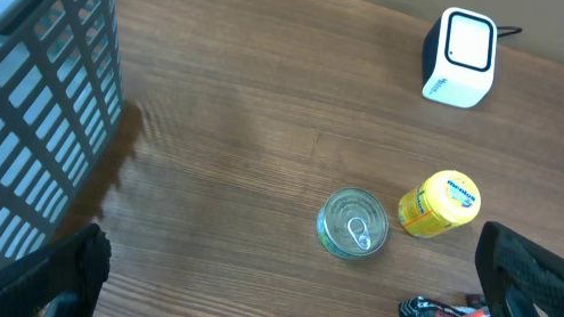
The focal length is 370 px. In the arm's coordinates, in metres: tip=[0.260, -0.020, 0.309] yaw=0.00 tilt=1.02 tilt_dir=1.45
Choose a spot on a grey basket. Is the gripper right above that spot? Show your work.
Grey basket: at (25, 96)
Where the gripper would land: (225, 315)
Offset right in the image ≈ -0.141 m
Offset up in the image ≈ 0.103 m
Image right, in the arm's axes = (cos(yaw), sin(yaw)) = (cos(0.00), sin(0.00)) = (1.000, 0.000)
Image up, in the arm's axes = (-sin(yaw), cos(yaw)) = (0.000, 1.000)
Move = offset right × image right + offset up × image up = -0.141 × (1.000, 0.000) + 0.103 × (0.000, 1.000) = (-0.141, 0.103) m
Target = tip + move = (0.260, -0.020) + (-0.141, 0.103) = (0.119, 0.083) m
Length of the move = √((-0.141)² + 0.103²) = 0.175 m
Lined up (within 0.02 m)? 0.175 ≥ 0.02, so no
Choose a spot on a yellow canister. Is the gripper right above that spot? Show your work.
Yellow canister: at (441, 204)
Where the gripper would land: (225, 315)
Offset right in the image ≈ 0.204 m
Offset up in the image ≈ 0.098 m
Image right, in the arm's axes = (cos(yaw), sin(yaw)) = (cos(0.00), sin(0.00)) = (1.000, 0.000)
Image up, in the arm's axes = (-sin(yaw), cos(yaw)) = (0.000, 1.000)
Move = offset right × image right + offset up × image up = 0.204 × (1.000, 0.000) + 0.098 × (0.000, 1.000) = (0.204, 0.098) m
Target = tip + move = (0.260, -0.020) + (0.204, 0.098) = (0.464, 0.078) m
Length of the move = √(0.204² + 0.098²) = 0.226 m
Lined up (within 0.02 m)? 0.226 ≥ 0.02, so no
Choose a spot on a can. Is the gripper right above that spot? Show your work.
Can: at (352, 225)
Where the gripper would land: (225, 315)
Offset right in the image ≈ 0.128 m
Offset up in the image ≈ 0.088 m
Image right, in the arm's axes = (cos(yaw), sin(yaw)) = (cos(0.00), sin(0.00)) = (1.000, 0.000)
Image up, in the arm's axes = (-sin(yaw), cos(yaw)) = (0.000, 1.000)
Move = offset right × image right + offset up × image up = 0.128 × (1.000, 0.000) + 0.088 × (0.000, 1.000) = (0.128, 0.088) m
Target = tip + move = (0.260, -0.020) + (0.128, 0.088) = (0.388, 0.068) m
Length of the move = √(0.128² + 0.088²) = 0.155 m
Lined up (within 0.02 m)? 0.155 ≥ 0.02, so no
